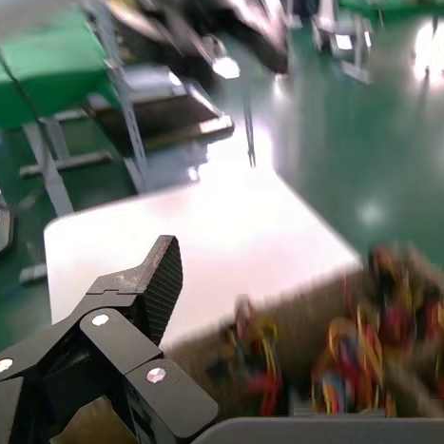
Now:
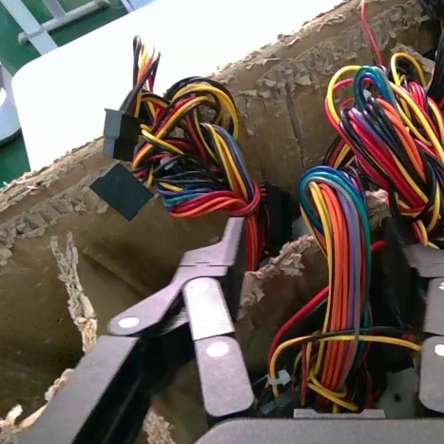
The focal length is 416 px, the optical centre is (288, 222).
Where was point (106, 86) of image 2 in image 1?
[126, 250]
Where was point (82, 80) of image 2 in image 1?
[106, 241]
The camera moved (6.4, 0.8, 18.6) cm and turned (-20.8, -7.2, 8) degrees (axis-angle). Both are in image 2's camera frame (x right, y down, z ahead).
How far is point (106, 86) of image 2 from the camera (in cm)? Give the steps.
Match in image 1: (126, 250)
Lens distortion: small
With the camera's turn undone = (126, 250) rotated by (20.8, 7.2, -8) degrees = (175, 117)
Parallax in x = 175 - 106 = 69 px
Pixels from centre = 175 - 288 = -113 px
Depth = (focal length * move right - pixels from centre * move ahead) / parallax = (416 * 6.4 - (-113) * 18.6) / 69 = (2662.4 - (-2101.8)) / 69 = 4764.2 / 69 = 69.0 cm
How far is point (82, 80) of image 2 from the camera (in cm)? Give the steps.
Match in image 1: (106, 241)
Lens distortion: small
With the camera's turn undone = (106, 241) rotated by (20.8, 7.2, -8) degrees = (154, 111)
Parallax in x = 154 - 82 = 72 px
Pixels from centre = 154 - 288 = -134 px
Depth = (focal length * move right - pixels from centre * move ahead) / parallax = (416 * 6.4 - (-134) * 18.6) / 72 = (2662.4 - (-2492.4)) / 72 = 5154.8 / 72 = 71.6 cm
